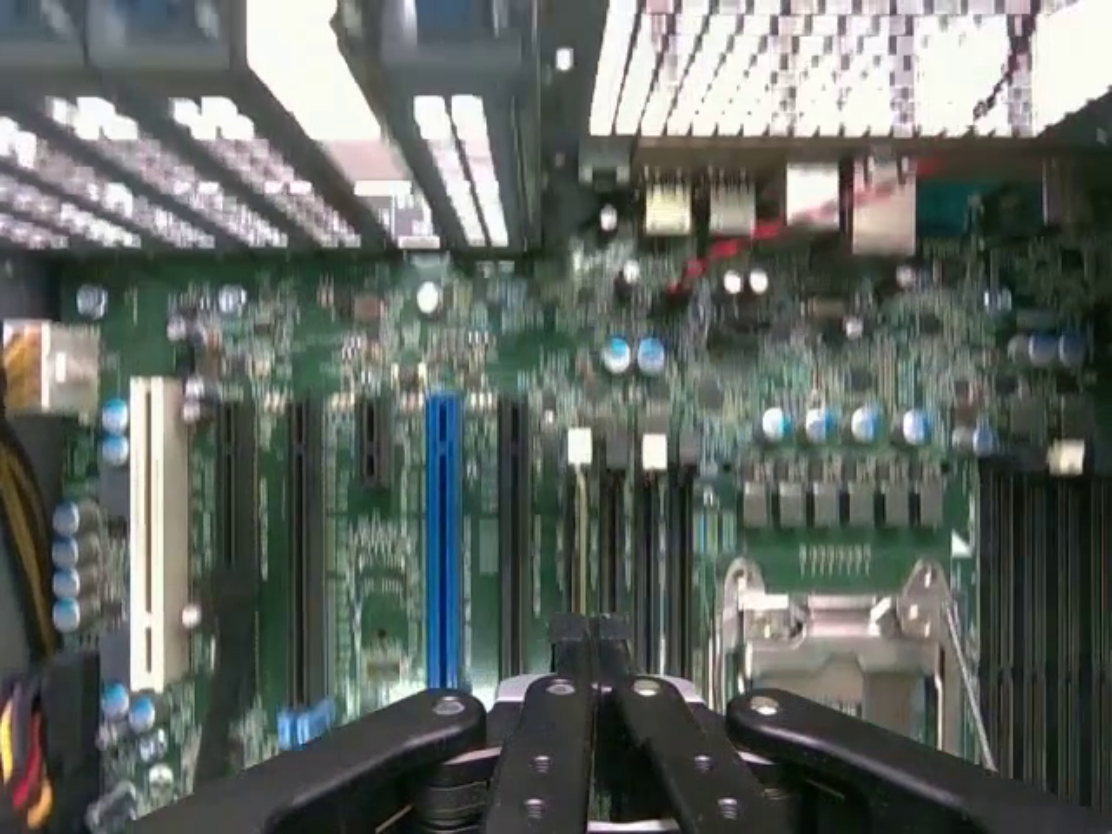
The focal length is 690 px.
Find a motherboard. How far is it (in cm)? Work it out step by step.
Location: (353, 468)
Edge pixels: (55, 548), (979, 488)
Size in the image = √((979 - 55)² + (548 - 488)²) = 926 px
Actual size ≈ 27.2 cm
Distance = focal length × actual size / size in the image = 690 × 27.2 / 926 = 20.3 cm
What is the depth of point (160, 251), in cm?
19.5
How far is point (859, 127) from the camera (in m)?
0.16
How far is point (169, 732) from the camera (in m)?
0.20
